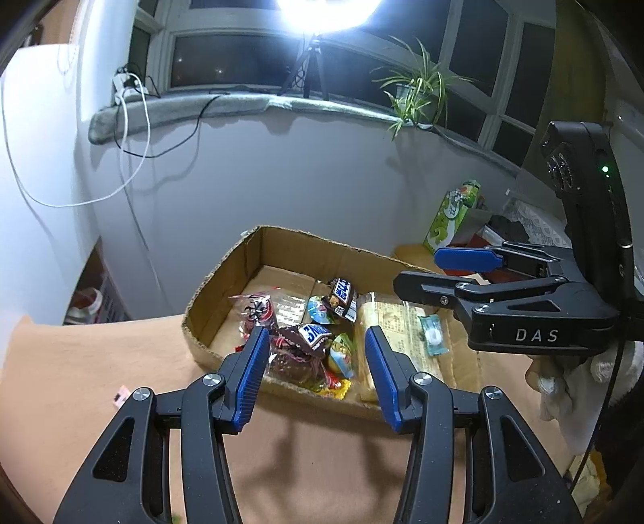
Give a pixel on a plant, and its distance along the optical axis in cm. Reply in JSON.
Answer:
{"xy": [418, 92], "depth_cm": 47.5}

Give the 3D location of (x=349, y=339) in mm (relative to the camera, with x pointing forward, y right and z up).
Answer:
(234, 31, -70)

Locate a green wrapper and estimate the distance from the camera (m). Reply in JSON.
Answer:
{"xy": [432, 336], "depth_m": 0.222}

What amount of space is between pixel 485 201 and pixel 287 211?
86.9cm

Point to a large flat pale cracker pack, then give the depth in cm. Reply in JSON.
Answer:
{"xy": [396, 322], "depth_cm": 22.7}

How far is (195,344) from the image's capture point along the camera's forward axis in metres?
0.16

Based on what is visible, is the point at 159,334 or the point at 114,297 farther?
the point at 114,297

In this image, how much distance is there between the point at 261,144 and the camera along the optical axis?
1.653ft

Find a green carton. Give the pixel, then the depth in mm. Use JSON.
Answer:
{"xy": [453, 215], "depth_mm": 778}

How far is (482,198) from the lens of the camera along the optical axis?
31.01 inches

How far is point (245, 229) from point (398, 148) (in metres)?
0.48

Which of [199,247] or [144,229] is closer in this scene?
[144,229]

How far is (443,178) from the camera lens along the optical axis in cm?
73.8

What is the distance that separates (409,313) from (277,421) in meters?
0.17

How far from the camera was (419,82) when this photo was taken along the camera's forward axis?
1.532 feet

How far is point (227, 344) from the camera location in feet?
0.73

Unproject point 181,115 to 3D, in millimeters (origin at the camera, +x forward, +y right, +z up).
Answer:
(389, -287, 321)

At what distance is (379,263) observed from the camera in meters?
0.28

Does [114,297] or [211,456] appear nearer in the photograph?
[211,456]

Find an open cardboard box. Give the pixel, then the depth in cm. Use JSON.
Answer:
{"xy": [225, 274], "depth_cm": 23.4}

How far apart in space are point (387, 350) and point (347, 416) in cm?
14.2

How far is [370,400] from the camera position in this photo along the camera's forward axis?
195 mm
